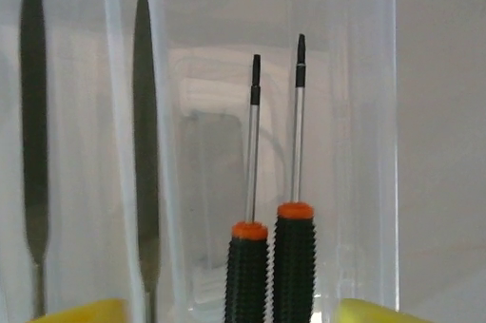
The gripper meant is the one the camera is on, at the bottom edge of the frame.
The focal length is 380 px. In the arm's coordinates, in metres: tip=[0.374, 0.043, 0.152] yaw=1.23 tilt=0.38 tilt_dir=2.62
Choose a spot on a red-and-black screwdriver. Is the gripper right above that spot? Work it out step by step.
Red-and-black screwdriver: at (248, 251)
Going straight down, the gripper lands at: (226, 289)
Gap right in the image ≈ 0.006 m
Gap up in the image ≈ 0.012 m
Image right, in the arm's axes = (cos(yaw), sin(yaw)) = (cos(1.23), sin(1.23)) = (0.334, 0.942)
Image up, in the arm's axes = (-sin(yaw), cos(yaw)) = (-0.942, 0.334)
Move = gap right × image right + gap up × image up = 0.006 × (0.334, 0.942) + 0.012 × (-0.942, 0.334) = (-0.009, 0.010) m
New position = tip + move = (0.374, 0.043) + (-0.009, 0.010) = (0.365, 0.053) m
Distance to move = √((-0.009)² + 0.010²) = 0.013 m
Lined up (within 0.02 m)? 0.013 < 0.02, so yes
